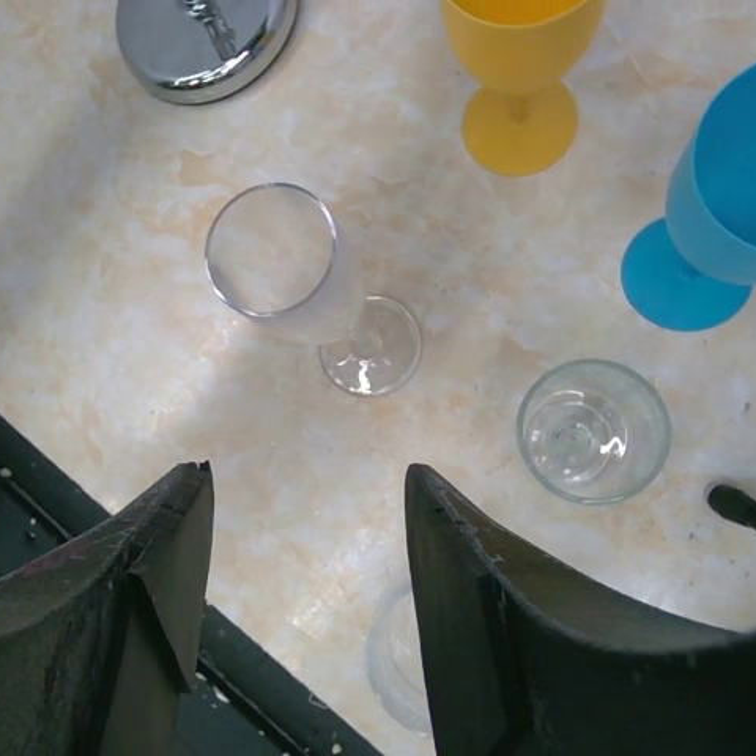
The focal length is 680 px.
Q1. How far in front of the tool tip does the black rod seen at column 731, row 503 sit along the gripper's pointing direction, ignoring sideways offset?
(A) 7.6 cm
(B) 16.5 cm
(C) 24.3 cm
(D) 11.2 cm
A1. D

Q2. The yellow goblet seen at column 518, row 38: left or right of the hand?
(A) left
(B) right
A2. B

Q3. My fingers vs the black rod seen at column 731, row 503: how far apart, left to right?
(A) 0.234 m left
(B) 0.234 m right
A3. B

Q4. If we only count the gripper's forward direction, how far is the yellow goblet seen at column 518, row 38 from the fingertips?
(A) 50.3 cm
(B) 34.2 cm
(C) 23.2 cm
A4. C

